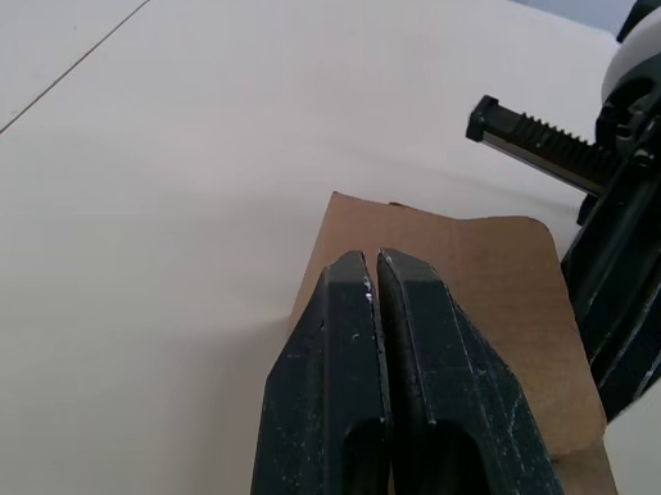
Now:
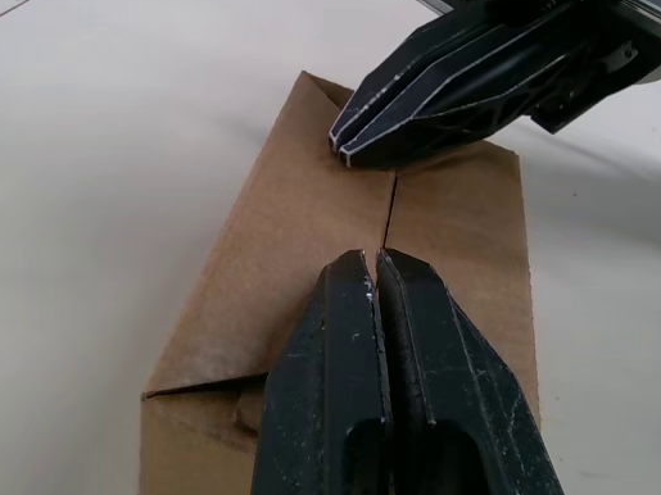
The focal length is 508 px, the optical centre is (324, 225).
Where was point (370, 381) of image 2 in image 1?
on the gripper
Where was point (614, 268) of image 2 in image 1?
hidden
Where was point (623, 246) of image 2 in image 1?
hidden
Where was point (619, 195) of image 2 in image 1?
hidden
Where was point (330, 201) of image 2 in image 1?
hidden
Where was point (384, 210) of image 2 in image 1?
hidden
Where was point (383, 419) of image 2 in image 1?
on the gripper
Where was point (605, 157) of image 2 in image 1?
hidden
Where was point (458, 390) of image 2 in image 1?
on the gripper
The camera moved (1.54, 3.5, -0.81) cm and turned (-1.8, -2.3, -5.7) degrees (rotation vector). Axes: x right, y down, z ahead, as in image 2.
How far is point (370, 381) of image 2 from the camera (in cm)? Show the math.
Match in image 1: it moves with the camera, so can't triangulate
Depth by eye ≈ 6.1 cm
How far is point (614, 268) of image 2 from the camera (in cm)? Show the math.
Match in image 1: hidden, so can't triangulate
Depth by eye ≈ 23.7 cm
